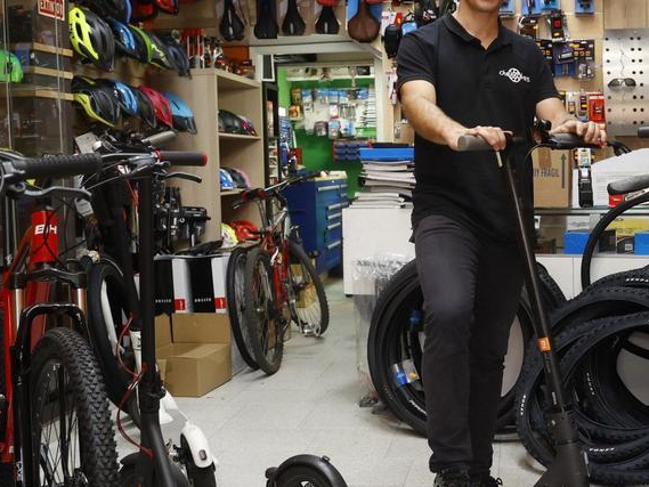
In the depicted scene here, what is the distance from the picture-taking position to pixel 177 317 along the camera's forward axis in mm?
5219

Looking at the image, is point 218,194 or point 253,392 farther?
point 218,194

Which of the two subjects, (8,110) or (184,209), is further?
(184,209)

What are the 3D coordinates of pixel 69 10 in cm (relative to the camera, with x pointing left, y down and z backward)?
(134, -124, -526)

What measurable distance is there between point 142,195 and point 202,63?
440cm

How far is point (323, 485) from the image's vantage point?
9.13 ft

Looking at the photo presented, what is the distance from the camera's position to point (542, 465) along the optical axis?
3.42 meters

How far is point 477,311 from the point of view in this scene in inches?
104

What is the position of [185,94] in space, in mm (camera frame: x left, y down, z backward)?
(916, -1005, -6515)

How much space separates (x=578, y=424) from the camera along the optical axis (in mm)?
3320

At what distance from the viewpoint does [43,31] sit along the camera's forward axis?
14.6 ft

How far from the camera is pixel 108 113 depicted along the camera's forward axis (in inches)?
210

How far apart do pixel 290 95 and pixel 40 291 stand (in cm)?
850

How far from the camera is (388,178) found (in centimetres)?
473

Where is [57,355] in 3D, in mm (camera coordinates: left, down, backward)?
(598, 254, -2266)

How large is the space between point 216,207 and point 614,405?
352cm

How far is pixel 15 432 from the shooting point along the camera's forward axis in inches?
96.1

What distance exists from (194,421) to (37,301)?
195 centimetres

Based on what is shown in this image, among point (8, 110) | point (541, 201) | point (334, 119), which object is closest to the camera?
point (8, 110)

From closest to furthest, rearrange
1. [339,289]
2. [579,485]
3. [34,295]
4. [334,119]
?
[579,485]
[34,295]
[339,289]
[334,119]

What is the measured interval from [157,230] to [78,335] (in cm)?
298

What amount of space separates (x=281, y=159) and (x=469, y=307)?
654 centimetres

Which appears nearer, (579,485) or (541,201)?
(579,485)
